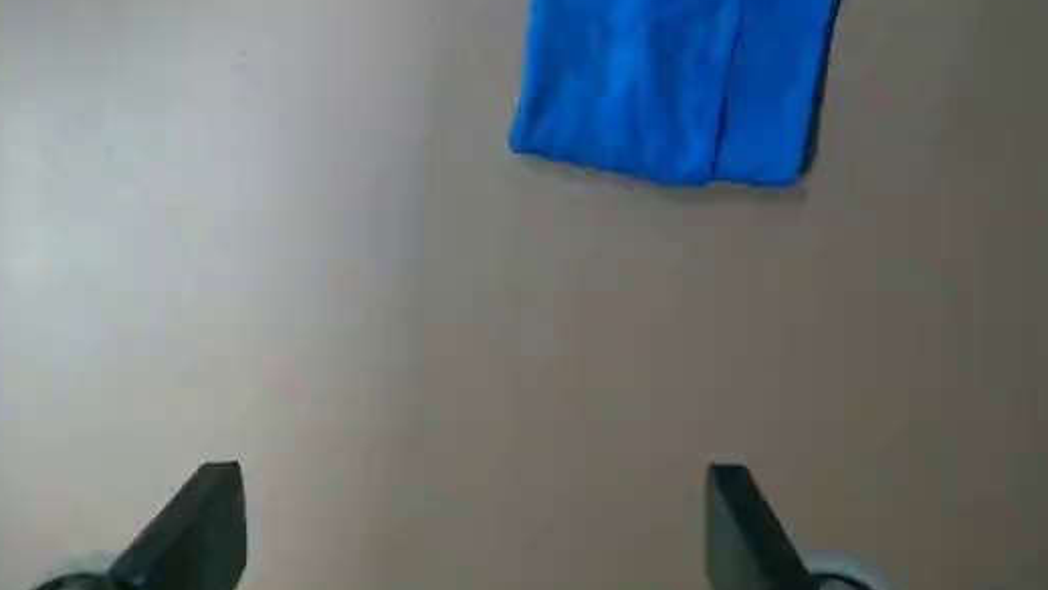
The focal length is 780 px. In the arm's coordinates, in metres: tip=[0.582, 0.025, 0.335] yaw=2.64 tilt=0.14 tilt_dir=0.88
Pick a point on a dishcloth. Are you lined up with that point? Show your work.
Dishcloth: pixel (681, 47)
Where the gripper would land: (524, 153)
Gap right in the picture ~ 0.091 m
Gap up in the picture ~ 0.063 m
Picture right, in the arm's axes = (cos(yaw), sin(yaw)) = (cos(2.64), sin(2.64)) = (-0.877, 0.481)
Picture up, in the arm's axes = (-sin(yaw), cos(yaw)) = (-0.481, -0.877)
Move = gap right * picture right + gap up * picture up = 0.091 * (-0.877, 0.481) + 0.063 * (-0.481, -0.877) = (-0.110, -0.011) m
New position = tip + move = (0.582, 0.025) + (-0.110, -0.011) = (0.472, 0.014) m
Distance to move = sqrt((-0.110)**2 + (-0.011)**2) = 0.111 m
Lined up (within 0.02 m)? 0.111 >= 0.02, so no
